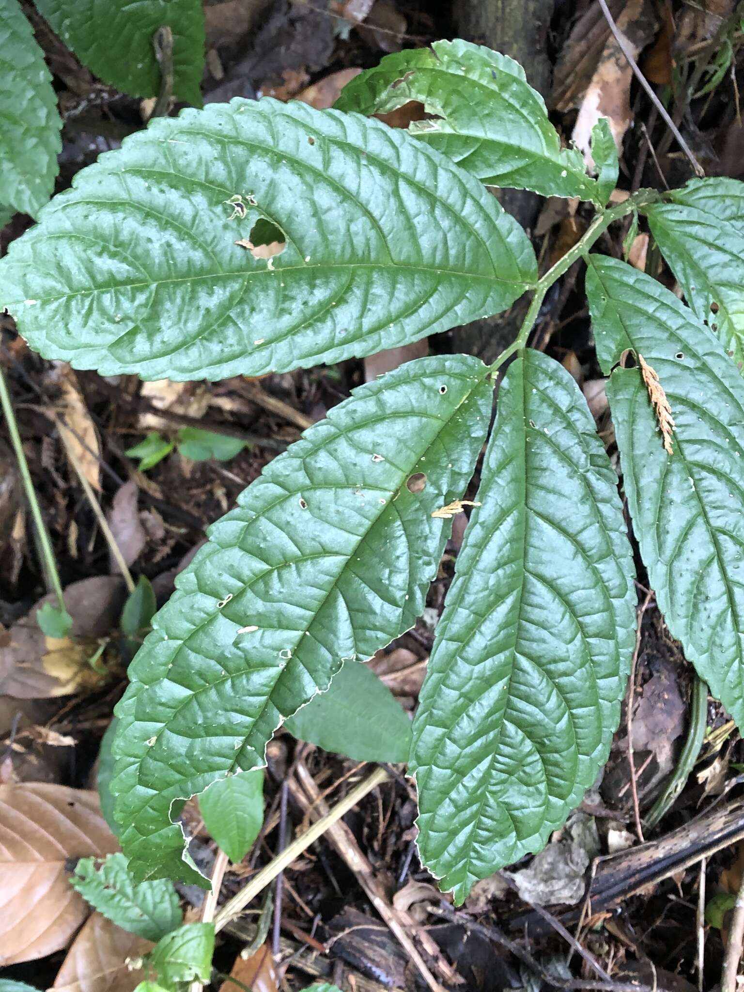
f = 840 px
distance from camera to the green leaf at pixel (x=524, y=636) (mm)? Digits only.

239

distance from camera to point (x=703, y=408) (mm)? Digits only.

244

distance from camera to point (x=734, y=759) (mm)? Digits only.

358

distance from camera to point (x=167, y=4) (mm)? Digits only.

306

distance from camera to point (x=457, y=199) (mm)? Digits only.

243

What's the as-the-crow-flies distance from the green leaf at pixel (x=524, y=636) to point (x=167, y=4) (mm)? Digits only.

258

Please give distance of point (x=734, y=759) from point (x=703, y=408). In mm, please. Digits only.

189

